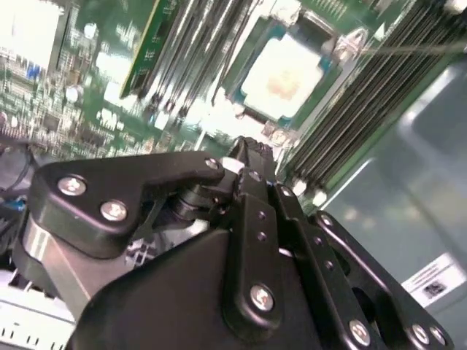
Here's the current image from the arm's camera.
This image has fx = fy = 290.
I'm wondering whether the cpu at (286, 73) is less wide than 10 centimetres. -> yes
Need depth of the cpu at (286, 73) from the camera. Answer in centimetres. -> ~18.7 centimetres
